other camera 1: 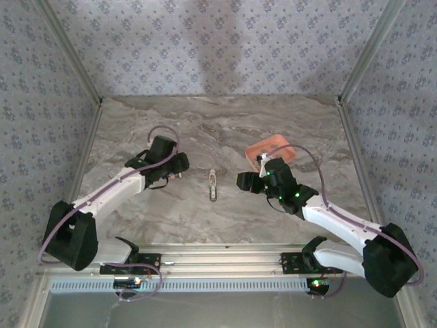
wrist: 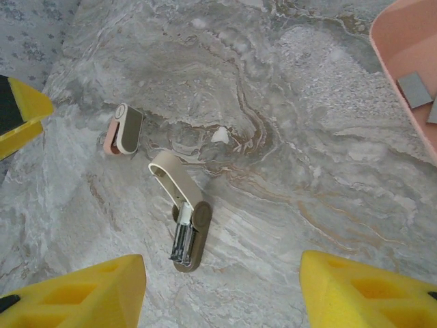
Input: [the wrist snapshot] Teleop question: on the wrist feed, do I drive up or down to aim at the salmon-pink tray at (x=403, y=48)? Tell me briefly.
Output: Should be up.
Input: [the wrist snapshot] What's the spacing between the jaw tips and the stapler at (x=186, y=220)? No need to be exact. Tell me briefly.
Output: Something like 148 millimeters.
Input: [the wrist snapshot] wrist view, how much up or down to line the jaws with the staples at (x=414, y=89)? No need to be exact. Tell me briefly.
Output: About 41 millimeters up.
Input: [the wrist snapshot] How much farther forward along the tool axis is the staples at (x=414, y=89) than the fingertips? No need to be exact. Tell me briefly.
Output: Approximately 117 millimeters.
